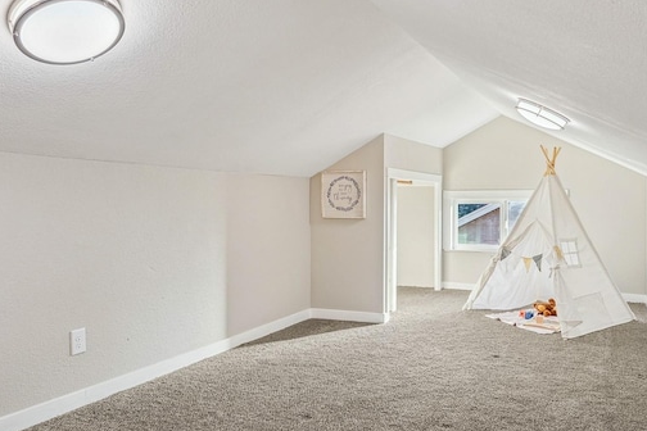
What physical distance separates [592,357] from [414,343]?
1.34 metres

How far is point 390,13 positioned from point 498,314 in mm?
3841

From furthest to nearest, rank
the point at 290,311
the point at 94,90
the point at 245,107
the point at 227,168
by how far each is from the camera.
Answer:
the point at 290,311
the point at 227,168
the point at 245,107
the point at 94,90

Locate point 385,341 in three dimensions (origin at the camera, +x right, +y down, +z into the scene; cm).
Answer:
(51, 104, 473)

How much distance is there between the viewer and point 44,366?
122 inches

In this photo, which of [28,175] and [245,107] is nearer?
[28,175]

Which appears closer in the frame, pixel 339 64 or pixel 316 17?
pixel 316 17

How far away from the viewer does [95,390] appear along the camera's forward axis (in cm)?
339

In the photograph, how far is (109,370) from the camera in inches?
138

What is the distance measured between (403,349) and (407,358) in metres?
0.25

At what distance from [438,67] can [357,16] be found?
1.60m

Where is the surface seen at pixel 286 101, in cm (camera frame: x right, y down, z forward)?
(-24, -76, 383)

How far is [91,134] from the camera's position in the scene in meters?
3.07

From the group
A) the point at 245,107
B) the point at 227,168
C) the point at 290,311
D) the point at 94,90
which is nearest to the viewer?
the point at 94,90

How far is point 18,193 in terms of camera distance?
298 centimetres

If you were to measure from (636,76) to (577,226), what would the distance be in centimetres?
377

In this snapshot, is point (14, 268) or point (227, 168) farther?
point (227, 168)

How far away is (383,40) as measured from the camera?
3591 millimetres

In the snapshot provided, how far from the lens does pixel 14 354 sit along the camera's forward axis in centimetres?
294

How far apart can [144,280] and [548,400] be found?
2.58 metres

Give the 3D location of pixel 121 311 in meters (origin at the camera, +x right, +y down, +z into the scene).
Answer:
(-1.24, 0.59, 3.57)

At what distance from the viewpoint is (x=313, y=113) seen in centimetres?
422

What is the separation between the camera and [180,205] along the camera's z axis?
4053 millimetres
